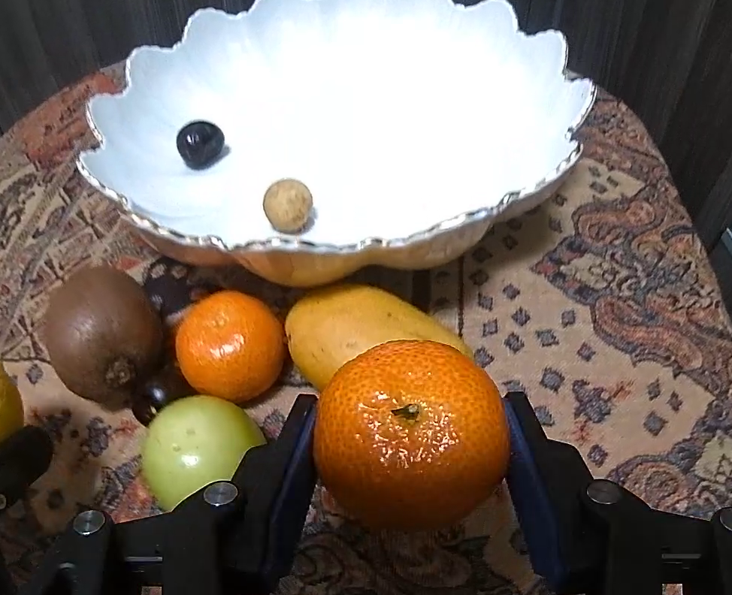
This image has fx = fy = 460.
The spot at pixel x=508, y=110 or the spot at pixel x=89, y=119, which one's closer? Answer in a sentence. Answer: That's the spot at pixel x=89, y=119.
Find the real distance, not the image one, between the spot at pixel x=564, y=364 and the spot at pixel x=352, y=16. (in millimetres) Tell me briefly. Answer: Around 295 millimeters.
Estimate the distance that separates the spot at pixel x=713, y=336 and the spot at pixel x=415, y=141. (in millimetres) Answer in a sentence. Answer: That's roughly 208 millimeters.
Seen from the camera, which is farther off, the spot at pixel x=713, y=336 or the spot at pixel x=87, y=572? Answer in a sentence. Answer: That's the spot at pixel x=713, y=336.
Which sits closer to the camera, the spot at pixel x=415, y=141 or the spot at pixel x=564, y=364, in this frame? Answer in a sentence. Answer: Pretty sure it's the spot at pixel x=564, y=364.
Taking 100 millimeters as the threshold, is the spot at pixel x=352, y=16 beyond it from the camera? Answer: yep
